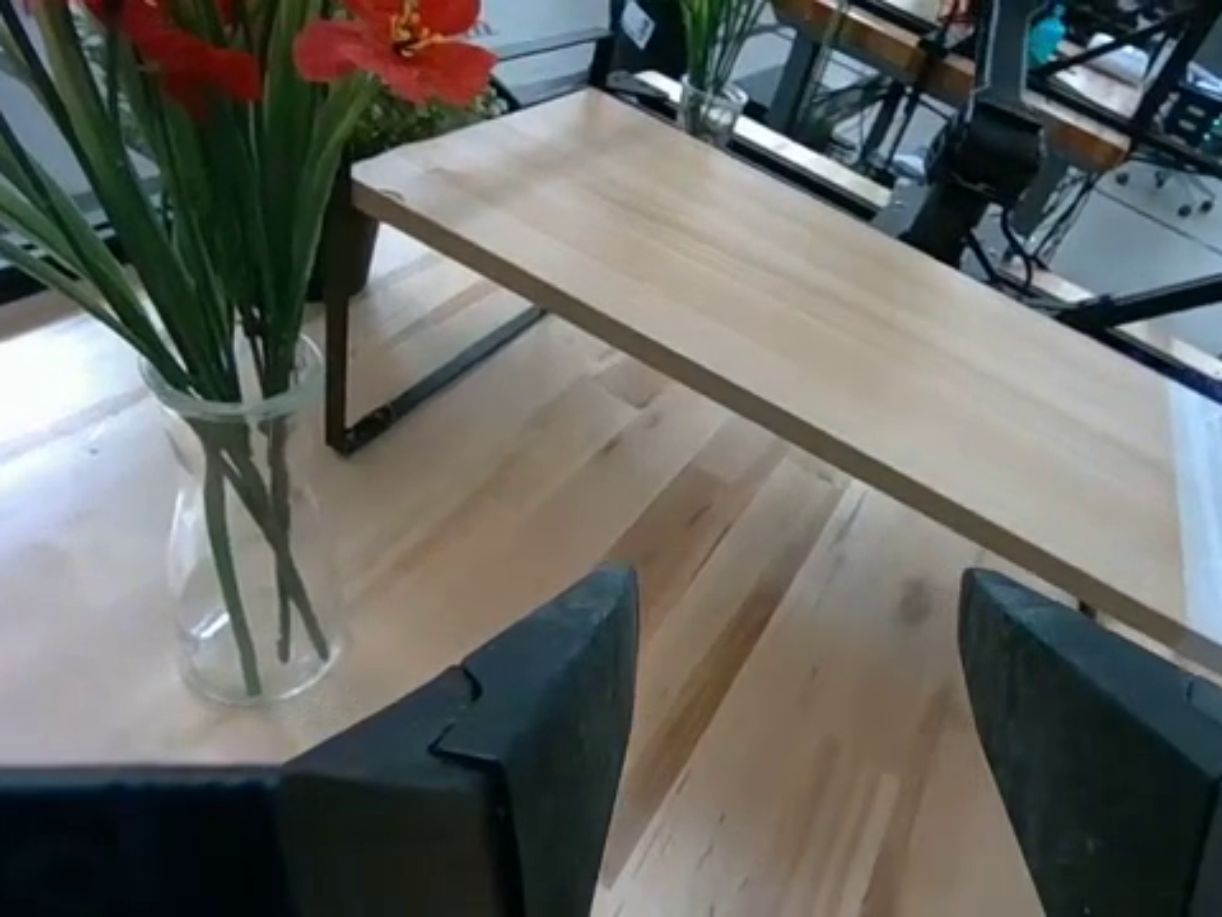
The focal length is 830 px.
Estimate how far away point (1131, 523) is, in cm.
31.8
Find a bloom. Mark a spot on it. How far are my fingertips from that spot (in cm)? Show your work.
Where the fingertips would meet: pixel (812, 610), depth ≈ 11.0 cm
Bloom: pixel (421, 59), depth ≈ 16.2 cm
Ahead = object depth - fingertip depth = 16.2 - 11.0 = 5.2 cm
Right of the fingertips ≈ -7.2 cm
Down from the fingertips ≈ -9.9 cm
Distance = √(ahead² + right² + down²) = √(5.2² + (-7.2)² + (-9.9)²) = 13.3 cm
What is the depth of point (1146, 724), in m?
0.07
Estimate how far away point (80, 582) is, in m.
0.32
